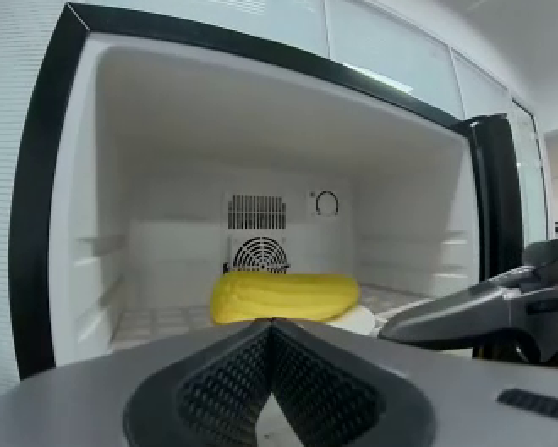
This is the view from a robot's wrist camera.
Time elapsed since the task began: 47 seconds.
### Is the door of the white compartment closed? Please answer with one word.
No

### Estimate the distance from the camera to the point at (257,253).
About 347 mm from the camera.

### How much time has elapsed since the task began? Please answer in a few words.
47 seconds.

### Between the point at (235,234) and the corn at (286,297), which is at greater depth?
The point at (235,234) is the more distant one.

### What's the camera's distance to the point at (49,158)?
Depth: 89 mm.

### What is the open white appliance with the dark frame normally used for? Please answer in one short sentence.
It is normally used to keep food cold.

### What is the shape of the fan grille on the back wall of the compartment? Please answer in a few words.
Round.

